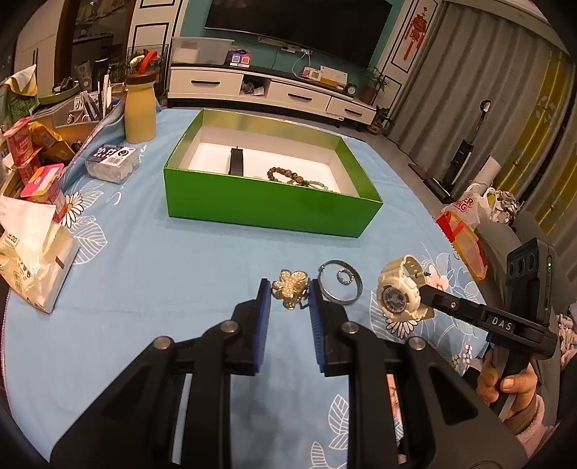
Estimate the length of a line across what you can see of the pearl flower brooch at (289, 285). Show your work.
Real span: about 2.3 cm
Endpoints: (287, 309), (291, 272)
Apparent span = sqrt((291 - 287)^2 + (309 - 272)^2) = 37 px
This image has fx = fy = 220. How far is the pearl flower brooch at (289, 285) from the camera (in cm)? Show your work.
Depth = focal length * real span / apparent span = 220 * 2.3 / 37 = 13.7 cm
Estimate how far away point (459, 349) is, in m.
0.23
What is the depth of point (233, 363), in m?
0.06
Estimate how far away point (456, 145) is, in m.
1.69
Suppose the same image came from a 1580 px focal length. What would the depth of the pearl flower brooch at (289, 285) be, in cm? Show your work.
Depth = focal length * real span / apparent span = 1580 * 2.3 / 37 = 98.2 cm
